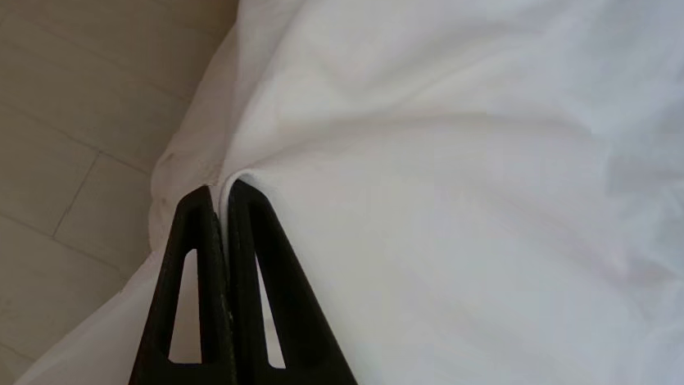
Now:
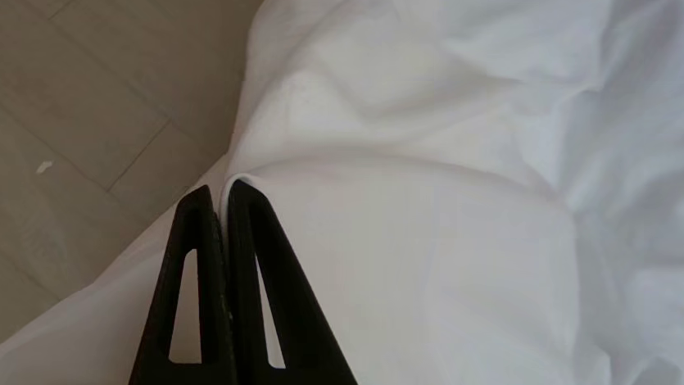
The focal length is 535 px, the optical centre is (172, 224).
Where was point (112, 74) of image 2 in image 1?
[33, 119]
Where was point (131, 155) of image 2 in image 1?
[69, 195]
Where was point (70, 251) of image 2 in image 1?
[28, 305]
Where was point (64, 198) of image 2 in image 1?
[11, 254]
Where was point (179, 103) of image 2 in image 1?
[106, 132]
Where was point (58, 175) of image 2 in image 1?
[0, 233]
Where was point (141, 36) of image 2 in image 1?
[54, 74]
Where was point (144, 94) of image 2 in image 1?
[69, 131]
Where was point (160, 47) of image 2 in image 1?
[76, 81]
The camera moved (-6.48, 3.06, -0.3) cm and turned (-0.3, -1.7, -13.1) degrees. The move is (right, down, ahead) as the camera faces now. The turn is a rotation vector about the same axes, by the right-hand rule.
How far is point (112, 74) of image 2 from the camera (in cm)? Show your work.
In image 1: (33, 119)
Lens distortion: small
Corrected for the turn = (33, 119) rotated by (0.3, 1.7, 13.1) degrees = (77, 90)
Shift in x = 77 - 112 = -35 px
Pixels from centre = 77 - 172 = -95 px
Depth = (focal length × move right - pixels from centre × move ahead) / shift = (535 × (-6.48) - (-95) × (-0.3)) / (-35) = (-3466.8 - 28.5) / (-35) = -3495.3 / (-35) = 99.9 cm
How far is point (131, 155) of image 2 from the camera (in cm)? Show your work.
In image 1: (69, 195)
Lens distortion: small
Corrected for the turn = (69, 195) rotated by (0.3, 1.7, 13.1) degrees = (95, 172)
Shift in x = 95 - 131 = -36 px
Pixels from centre = 95 - 172 = -77 px
Depth = (focal length × move right - pixels from centre × move ahead) / shift = (535 × (-6.48) - (-77) × (-0.3)) / (-36) = (-3466.8 - 23.1) / (-36) = -3489.9 / (-36) = 96.9 cm
